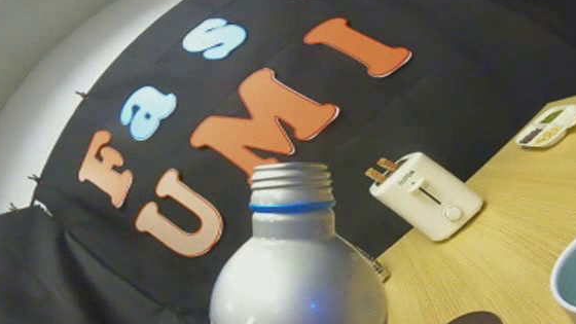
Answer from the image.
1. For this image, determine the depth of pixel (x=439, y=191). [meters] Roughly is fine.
0.41 m
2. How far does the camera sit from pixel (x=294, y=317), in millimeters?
84 mm
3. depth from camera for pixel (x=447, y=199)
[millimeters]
404 mm
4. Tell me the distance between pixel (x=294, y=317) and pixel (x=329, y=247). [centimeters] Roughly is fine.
3 cm
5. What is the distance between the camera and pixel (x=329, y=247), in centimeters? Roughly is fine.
10 cm
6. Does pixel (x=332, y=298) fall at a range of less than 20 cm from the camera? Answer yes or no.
Yes
